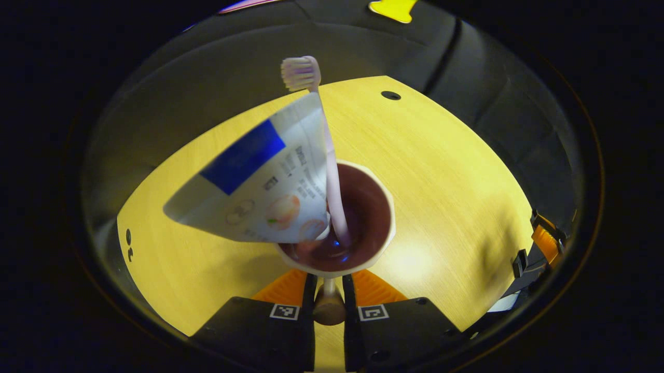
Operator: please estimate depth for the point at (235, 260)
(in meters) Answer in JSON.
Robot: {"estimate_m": 0.185}
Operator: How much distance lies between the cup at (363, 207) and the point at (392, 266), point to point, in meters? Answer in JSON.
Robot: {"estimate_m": 0.127}
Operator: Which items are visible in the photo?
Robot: A toothbrush, a tube, a cup, a table and gripper fingers are visible.
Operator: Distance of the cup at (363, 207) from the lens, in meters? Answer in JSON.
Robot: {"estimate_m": 0.126}
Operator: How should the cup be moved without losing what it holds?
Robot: Keep it upright and move it slowly.
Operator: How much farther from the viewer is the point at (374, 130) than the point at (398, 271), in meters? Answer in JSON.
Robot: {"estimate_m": 0.105}
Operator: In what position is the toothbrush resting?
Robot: It is standing nearly upright with its bristles at the top.
